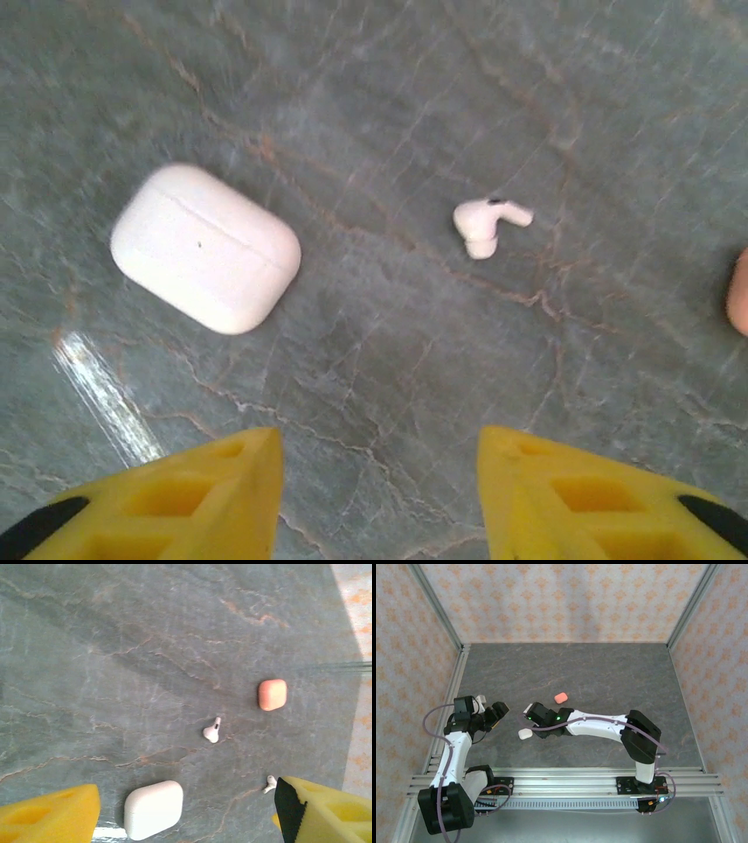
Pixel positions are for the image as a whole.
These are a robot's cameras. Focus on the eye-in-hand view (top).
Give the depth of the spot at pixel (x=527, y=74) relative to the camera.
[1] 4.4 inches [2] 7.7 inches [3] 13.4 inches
[2]
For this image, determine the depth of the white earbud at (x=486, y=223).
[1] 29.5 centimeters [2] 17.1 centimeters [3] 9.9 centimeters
[2]
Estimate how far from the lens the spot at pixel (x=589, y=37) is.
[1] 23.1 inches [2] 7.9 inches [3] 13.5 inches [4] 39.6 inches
[2]
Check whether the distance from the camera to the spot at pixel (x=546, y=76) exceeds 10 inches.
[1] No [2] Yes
[1]
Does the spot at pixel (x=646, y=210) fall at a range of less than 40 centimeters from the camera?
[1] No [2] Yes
[2]
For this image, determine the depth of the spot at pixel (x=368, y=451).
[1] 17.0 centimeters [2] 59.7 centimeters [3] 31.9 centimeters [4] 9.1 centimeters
[1]
